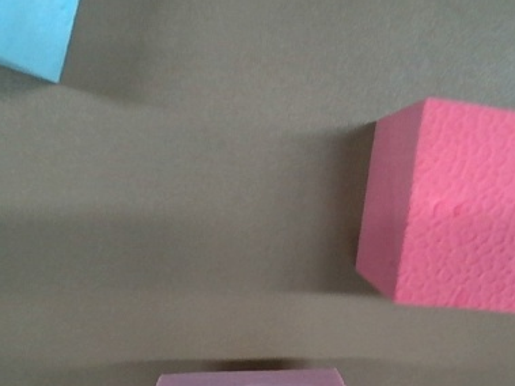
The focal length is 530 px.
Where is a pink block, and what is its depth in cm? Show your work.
Location: (487, 204)
Endpoints: (475, 307), (501, 111)
Span in the image = √((501 - 475)² + (307 - 111)²) = 198 px
True span ≈ 5.6 cm
Depth = focal length · true span / span in the image = 530 · 5.6 / 198 = 15.0 cm
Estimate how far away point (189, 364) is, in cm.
21.5
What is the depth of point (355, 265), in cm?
21.1
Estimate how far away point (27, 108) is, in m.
0.192
